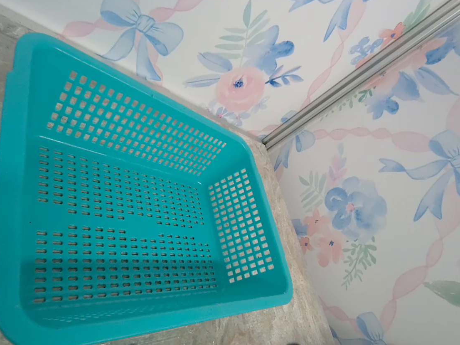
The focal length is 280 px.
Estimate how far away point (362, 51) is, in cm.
66.1
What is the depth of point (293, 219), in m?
0.808
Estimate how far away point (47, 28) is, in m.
0.425
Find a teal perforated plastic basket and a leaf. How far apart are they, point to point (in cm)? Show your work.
Teal perforated plastic basket: at (136, 244), depth ≈ 36.3 cm
Leaf: at (458, 292), depth ≈ 55.2 cm
Difference in the image plane ≈ 59.6 cm
Depth difference = 55.2 - 36.3 = 18.9 cm
Distance = √(difference in the image plane² + depth difference²) = √(59.6² + 18.9²) = 62.5 cm
